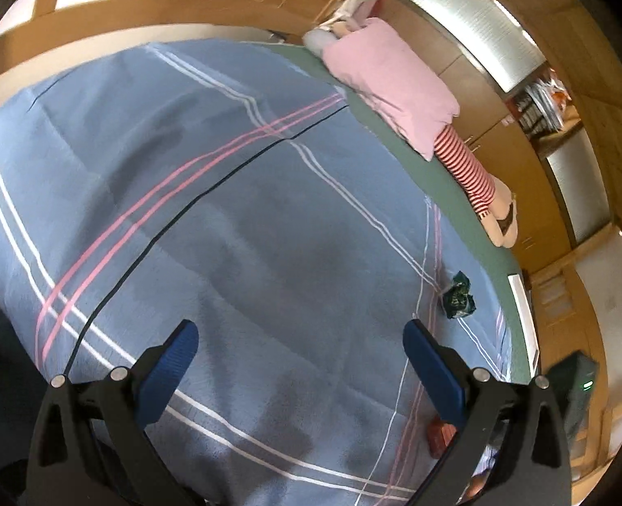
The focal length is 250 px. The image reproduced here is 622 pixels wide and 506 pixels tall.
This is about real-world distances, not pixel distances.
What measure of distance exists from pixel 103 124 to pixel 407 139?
74.8 centimetres

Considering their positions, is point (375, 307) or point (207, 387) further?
point (375, 307)

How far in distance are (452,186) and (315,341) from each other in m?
0.86

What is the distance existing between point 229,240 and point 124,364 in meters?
0.13

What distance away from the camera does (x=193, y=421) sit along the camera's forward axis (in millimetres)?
120

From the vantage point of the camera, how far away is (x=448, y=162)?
85.3 cm

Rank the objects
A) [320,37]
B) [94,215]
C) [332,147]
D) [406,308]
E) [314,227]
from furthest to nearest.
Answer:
[320,37] → [332,147] → [406,308] → [314,227] → [94,215]

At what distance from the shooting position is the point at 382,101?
0.63 metres

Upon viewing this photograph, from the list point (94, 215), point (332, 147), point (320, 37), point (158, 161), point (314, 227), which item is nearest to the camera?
point (94, 215)

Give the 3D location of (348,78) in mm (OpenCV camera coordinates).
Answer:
(120, -525, 618)

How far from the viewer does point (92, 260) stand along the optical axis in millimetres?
125

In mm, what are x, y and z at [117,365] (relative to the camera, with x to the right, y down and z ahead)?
(-120, 71, 110)

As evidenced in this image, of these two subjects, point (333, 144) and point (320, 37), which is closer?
point (333, 144)

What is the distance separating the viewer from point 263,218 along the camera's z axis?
233 mm

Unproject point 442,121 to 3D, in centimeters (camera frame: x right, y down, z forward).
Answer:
(49.0, -48.0, 74.1)

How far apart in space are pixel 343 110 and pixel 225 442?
584 millimetres

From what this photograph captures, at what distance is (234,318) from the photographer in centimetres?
17.4

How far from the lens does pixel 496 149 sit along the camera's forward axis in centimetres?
98.8

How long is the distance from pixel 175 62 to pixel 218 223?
1.000 feet

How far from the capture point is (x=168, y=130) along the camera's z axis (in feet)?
0.67

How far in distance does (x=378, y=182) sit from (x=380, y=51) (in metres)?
0.58

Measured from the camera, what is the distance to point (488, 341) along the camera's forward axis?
1.436 feet

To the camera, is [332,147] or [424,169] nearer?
[332,147]
